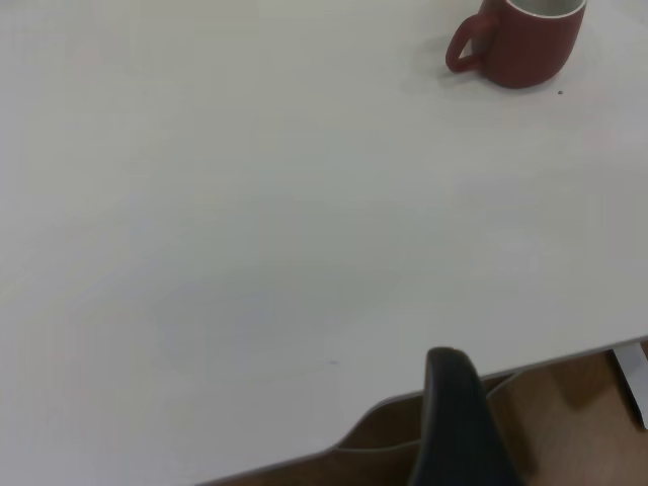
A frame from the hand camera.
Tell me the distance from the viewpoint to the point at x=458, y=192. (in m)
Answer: 0.535
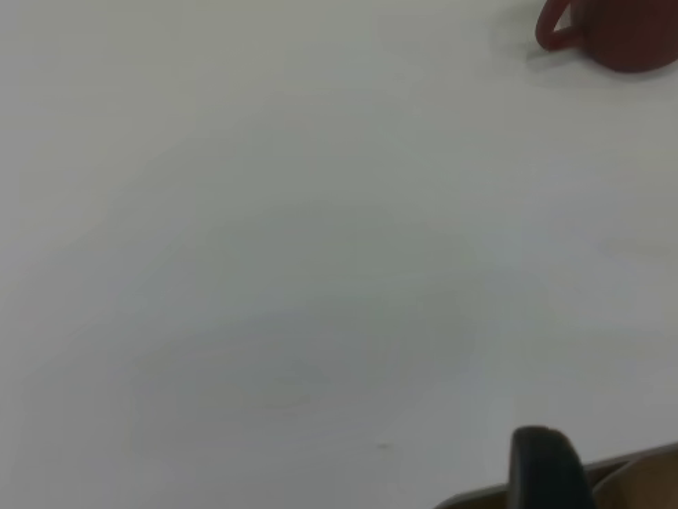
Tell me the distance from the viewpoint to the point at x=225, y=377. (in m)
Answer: 0.477
